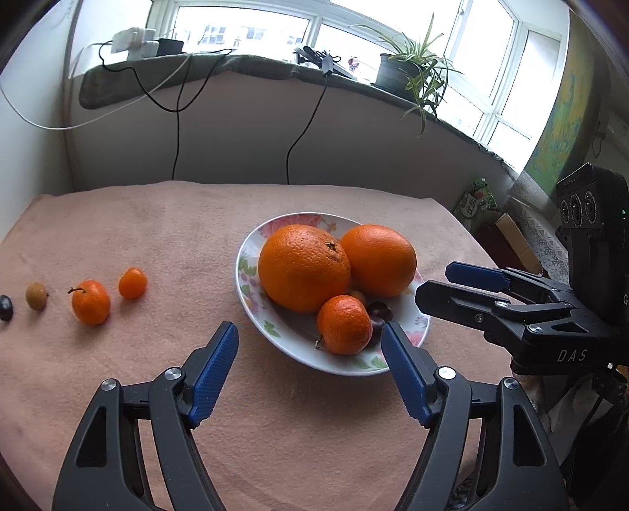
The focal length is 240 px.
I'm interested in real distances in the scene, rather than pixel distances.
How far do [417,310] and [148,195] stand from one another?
34.6cm

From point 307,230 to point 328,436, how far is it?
0.499 feet

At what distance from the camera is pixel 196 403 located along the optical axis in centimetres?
6.2

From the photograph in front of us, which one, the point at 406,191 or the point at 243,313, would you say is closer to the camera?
the point at 243,313

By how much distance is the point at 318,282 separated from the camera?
165mm

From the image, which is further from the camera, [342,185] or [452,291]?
[342,185]

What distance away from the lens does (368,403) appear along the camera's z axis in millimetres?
155

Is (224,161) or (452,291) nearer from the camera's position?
(452,291)

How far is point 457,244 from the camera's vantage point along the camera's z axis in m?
0.381

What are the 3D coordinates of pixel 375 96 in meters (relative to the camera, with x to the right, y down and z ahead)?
(0.144, -0.359, 0.425)

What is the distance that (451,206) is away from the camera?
790mm

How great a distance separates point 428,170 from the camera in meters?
0.624

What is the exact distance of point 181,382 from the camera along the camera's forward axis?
6.8 centimetres

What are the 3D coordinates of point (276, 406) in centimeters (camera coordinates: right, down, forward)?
(-2.2, 9.8, 14.1)

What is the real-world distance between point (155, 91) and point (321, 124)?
0.333 meters

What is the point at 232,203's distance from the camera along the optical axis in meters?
0.295

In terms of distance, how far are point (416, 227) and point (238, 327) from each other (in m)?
0.325
